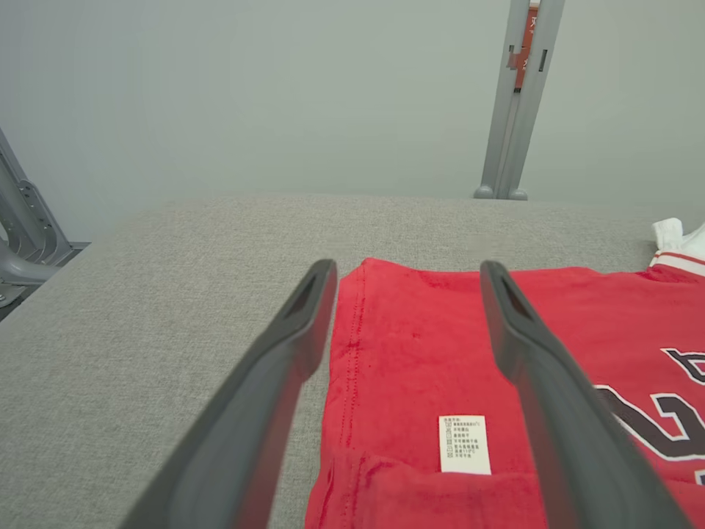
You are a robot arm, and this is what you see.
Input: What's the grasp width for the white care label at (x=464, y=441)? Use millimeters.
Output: Approx. 26 millimeters
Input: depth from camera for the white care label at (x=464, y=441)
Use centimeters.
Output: Approx. 19.6 centimeters
